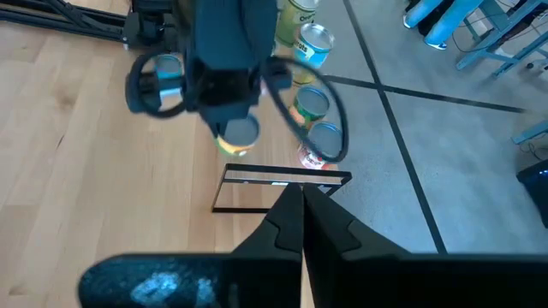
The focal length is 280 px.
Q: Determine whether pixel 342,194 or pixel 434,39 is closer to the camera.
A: pixel 342,194
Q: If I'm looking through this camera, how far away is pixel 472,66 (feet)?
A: approximately 10.1 feet
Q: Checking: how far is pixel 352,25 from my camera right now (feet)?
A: approximately 9.1 feet
